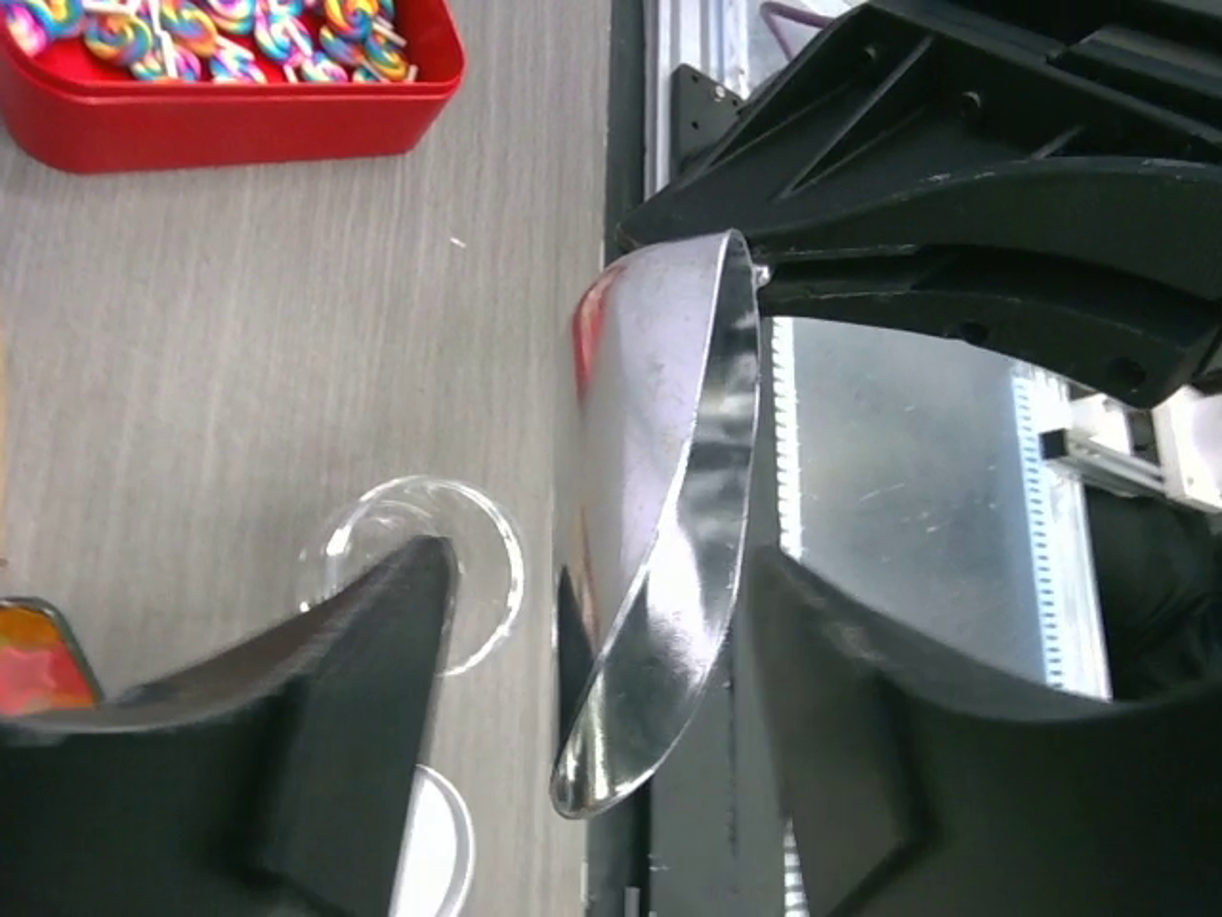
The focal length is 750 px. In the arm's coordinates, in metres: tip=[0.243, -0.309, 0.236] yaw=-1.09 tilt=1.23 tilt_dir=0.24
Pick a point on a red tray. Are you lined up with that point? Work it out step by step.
Red tray: at (73, 113)
Where the gripper would land, going straight down: (595, 554)
Offset right in the image ~ -0.114 m
Offset up in the image ~ 0.172 m
Image right, in the arm's axes = (cos(yaw), sin(yaw)) = (cos(-1.09), sin(-1.09)) = (0.462, -0.887)
Image up, in the arm's axes = (-sin(yaw), cos(yaw)) = (0.887, 0.462)
Move = offset right * image right + offset up * image up = -0.114 * (0.462, -0.887) + 0.172 * (0.887, 0.462) = (0.100, 0.181) m
Target = tip + move = (0.243, -0.309) + (0.100, 0.181) = (0.343, -0.128) m
Length of the move = sqrt(0.100**2 + 0.181**2) = 0.207 m
Lined up (within 0.02 m)? 0.207 >= 0.02, so no
